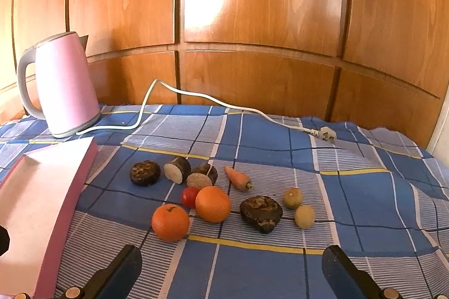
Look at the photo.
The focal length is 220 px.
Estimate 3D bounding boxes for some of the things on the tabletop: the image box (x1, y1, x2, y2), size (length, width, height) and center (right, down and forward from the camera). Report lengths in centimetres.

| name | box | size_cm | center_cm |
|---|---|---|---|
| orange fruit | [151, 204, 190, 242] | [3.7, 2.7, 3.0] | [-5.5, 7.6, 20.6] |
| orange fruit | [195, 186, 231, 223] | [3.6, 2.9, 3.0] | [-1.2, 6.3, 23.3] |
| dark brown mushroom | [240, 196, 283, 234] | [4.5, 3.5, 2.5] | [4.1, 7.2, 22.7] |
| small yellow-green fruit | [294, 205, 315, 229] | [2.2, 2.1, 1.8] | [9.1, 7.7, 22.9] |

